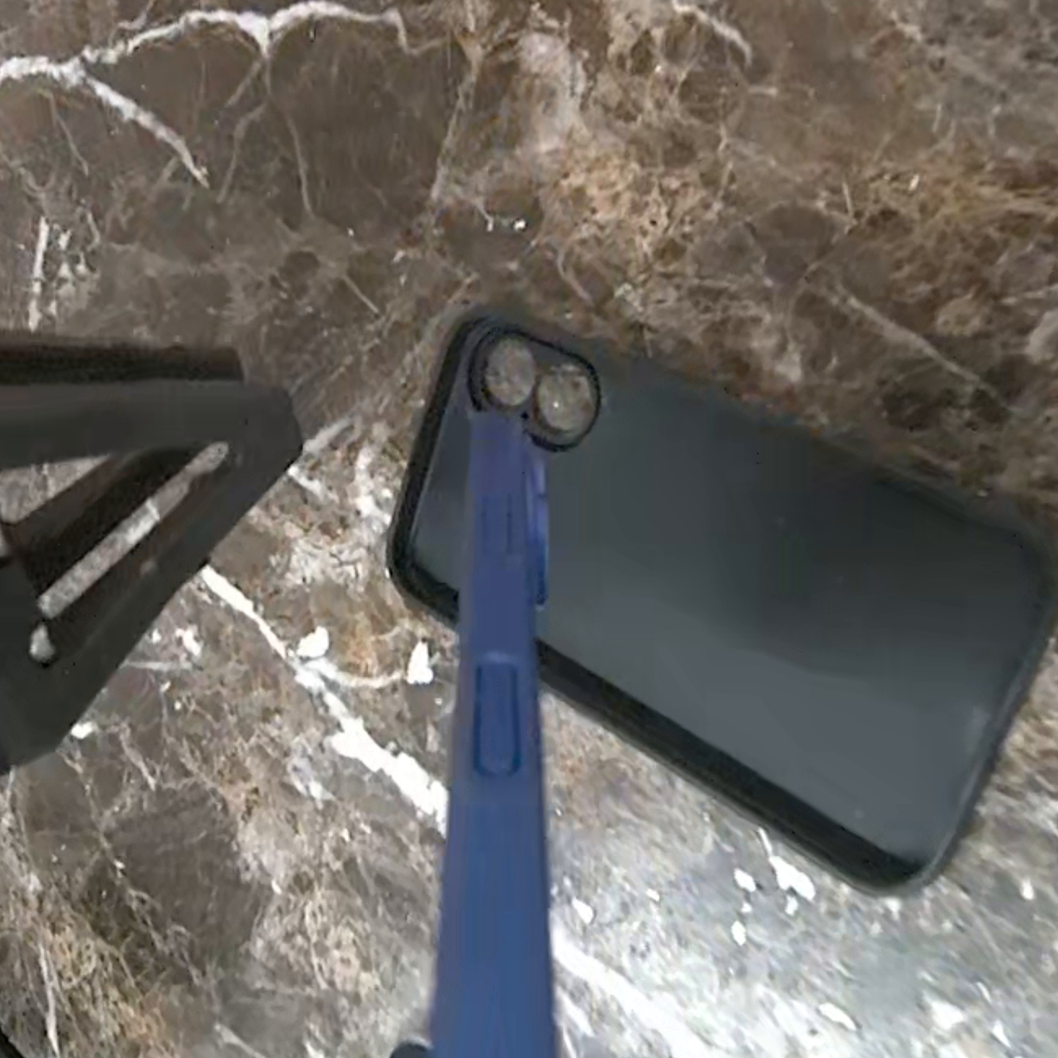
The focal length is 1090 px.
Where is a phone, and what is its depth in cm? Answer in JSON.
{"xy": [796, 616], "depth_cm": 22.8}
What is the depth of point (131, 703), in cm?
35.6
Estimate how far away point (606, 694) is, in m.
0.253
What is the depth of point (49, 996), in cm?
37.5
